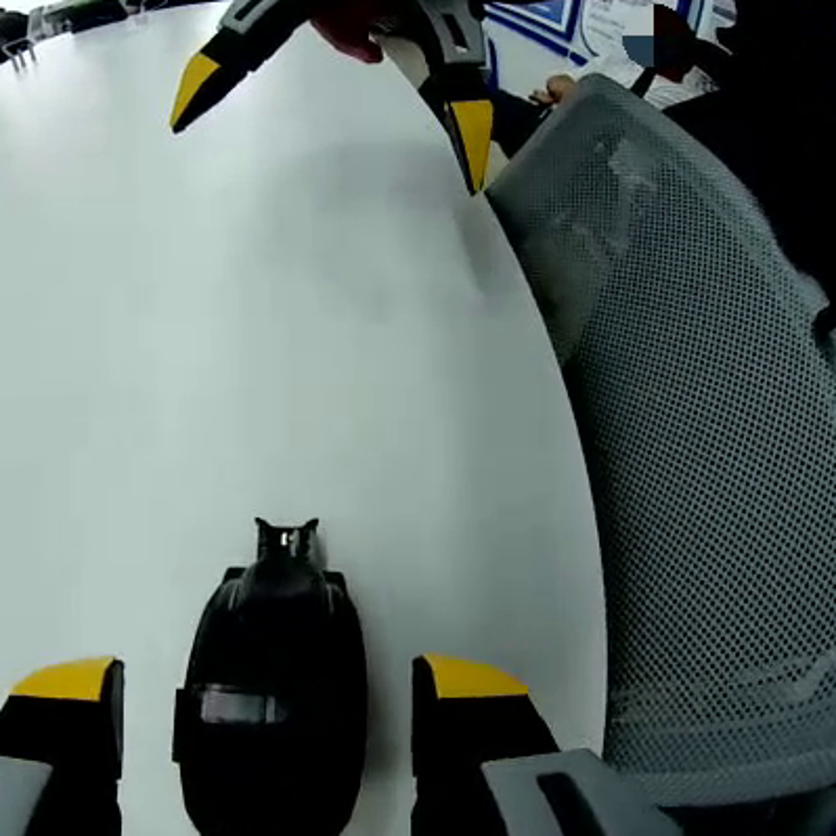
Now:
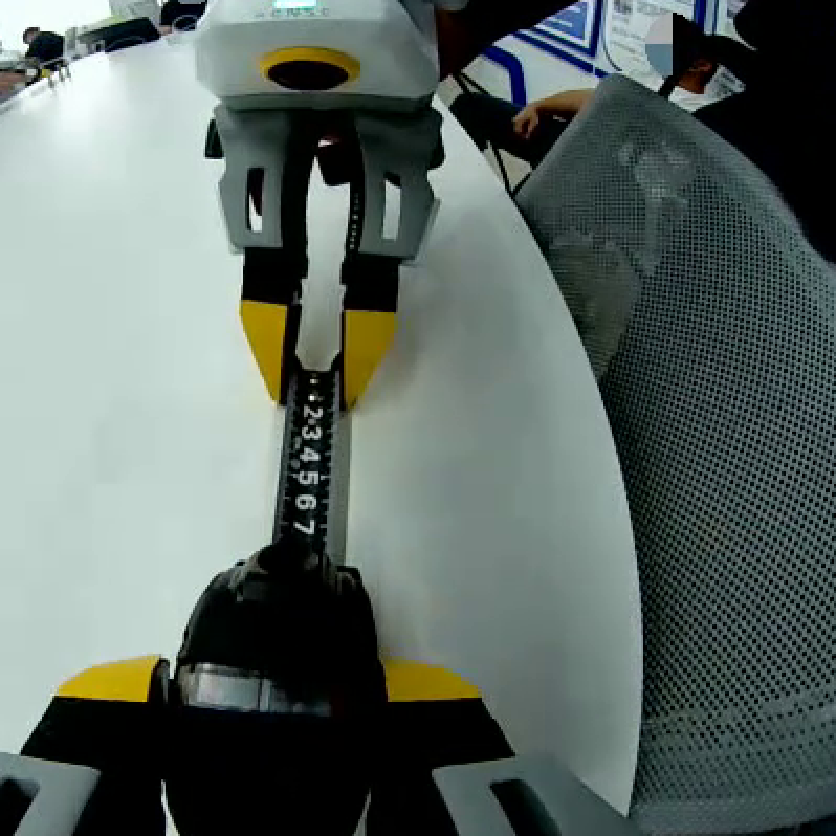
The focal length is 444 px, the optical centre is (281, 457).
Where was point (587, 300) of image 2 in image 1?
[554, 283]
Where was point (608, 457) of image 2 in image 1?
[574, 444]
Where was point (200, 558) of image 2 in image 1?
[185, 549]
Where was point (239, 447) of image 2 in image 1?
[218, 439]
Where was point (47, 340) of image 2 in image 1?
[22, 335]
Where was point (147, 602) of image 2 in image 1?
[137, 593]
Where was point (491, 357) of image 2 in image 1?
[460, 347]
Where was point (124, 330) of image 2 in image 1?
[100, 323]
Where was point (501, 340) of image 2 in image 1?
[471, 330]
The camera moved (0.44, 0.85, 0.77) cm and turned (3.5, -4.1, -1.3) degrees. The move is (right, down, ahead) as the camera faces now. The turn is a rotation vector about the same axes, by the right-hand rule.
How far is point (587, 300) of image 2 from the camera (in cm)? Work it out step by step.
In image 1: (554, 283)
Lens distortion: too large to triangulate
Depth by eye ≈ 23.4 cm
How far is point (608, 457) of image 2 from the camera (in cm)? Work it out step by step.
In image 1: (574, 444)
Lens distortion: too large to triangulate
Depth by eye ≈ 18.1 cm
